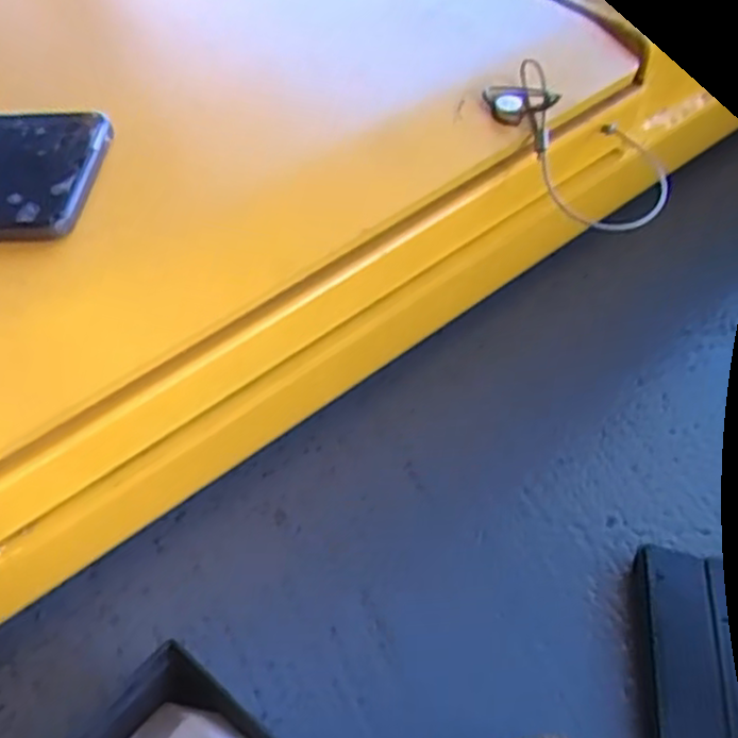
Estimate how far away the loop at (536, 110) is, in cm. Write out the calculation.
Opposite edges: (488, 87), (654, 219)
Physical size ≈ 10.5 cm
Apparent size = √((654 − 488)² + (219 − 87)²) = 212 px
Focal length ≈ 790 px
Distance = focal length × physical size ÷ apparent size = 790 × 10.5 ÷ 212 = 39.1 cm
